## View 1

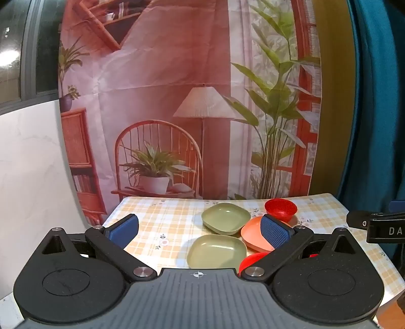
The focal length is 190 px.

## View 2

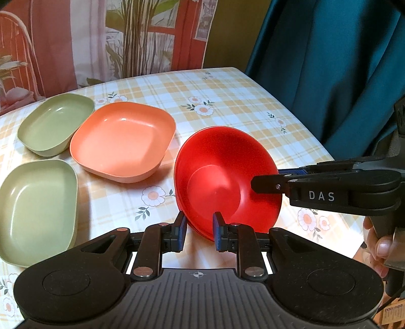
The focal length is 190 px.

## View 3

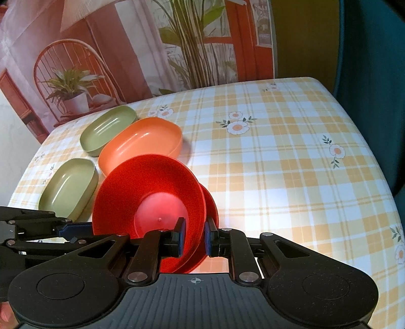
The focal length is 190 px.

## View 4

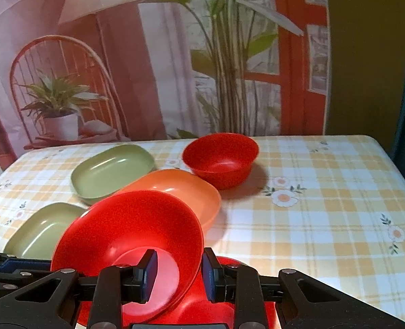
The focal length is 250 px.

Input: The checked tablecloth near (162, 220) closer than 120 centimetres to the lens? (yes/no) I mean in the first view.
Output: yes
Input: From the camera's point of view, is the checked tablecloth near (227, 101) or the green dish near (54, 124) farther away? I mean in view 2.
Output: the checked tablecloth
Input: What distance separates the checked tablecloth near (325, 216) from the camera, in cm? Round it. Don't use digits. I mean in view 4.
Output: thirty-one centimetres
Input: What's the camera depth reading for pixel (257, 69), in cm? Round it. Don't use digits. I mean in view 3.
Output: forty-four centimetres
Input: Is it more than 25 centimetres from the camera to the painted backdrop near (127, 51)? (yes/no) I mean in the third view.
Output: yes
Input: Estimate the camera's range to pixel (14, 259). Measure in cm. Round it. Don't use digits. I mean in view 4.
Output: fourteen centimetres
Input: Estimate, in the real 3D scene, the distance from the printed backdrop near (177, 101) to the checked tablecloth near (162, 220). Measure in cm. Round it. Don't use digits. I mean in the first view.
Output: forty-six centimetres
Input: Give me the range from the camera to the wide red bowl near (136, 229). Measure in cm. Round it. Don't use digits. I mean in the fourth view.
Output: nineteen centimetres
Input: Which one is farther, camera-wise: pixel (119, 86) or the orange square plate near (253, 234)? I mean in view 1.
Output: pixel (119, 86)
